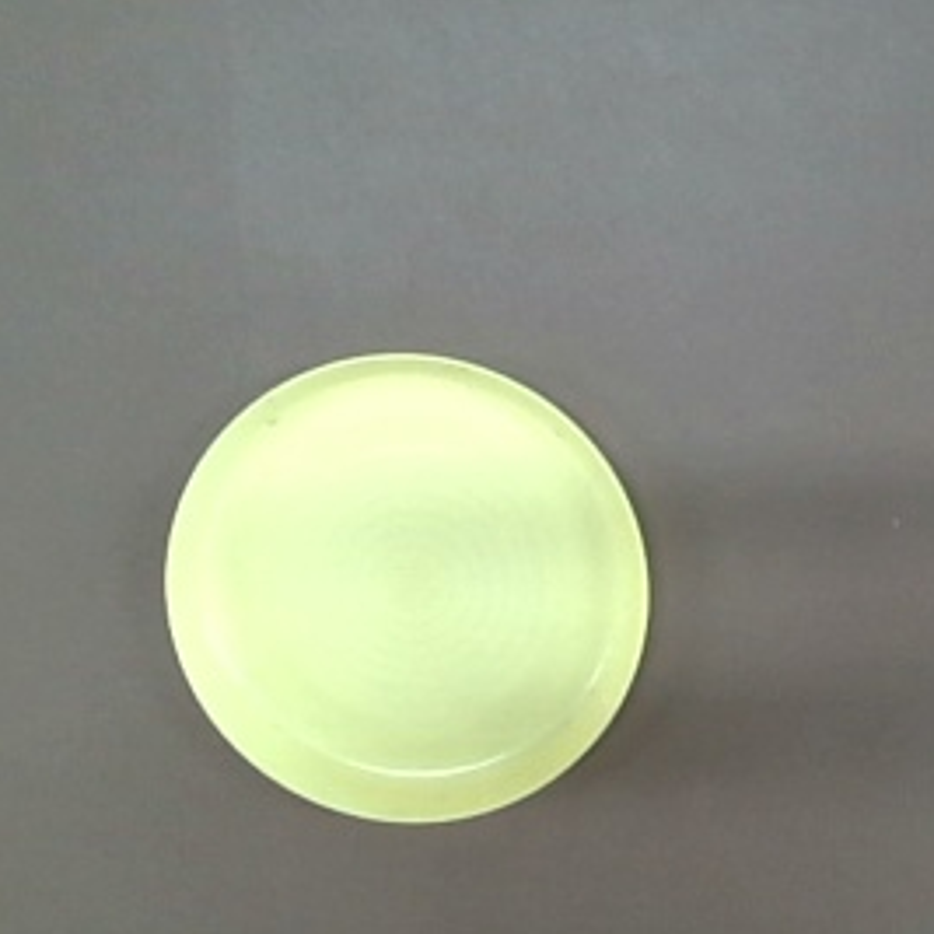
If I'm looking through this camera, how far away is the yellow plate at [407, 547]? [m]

The yellow plate at [407, 547] sits about 0.531 metres away.

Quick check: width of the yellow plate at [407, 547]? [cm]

Somewhere near 18.6 centimetres.

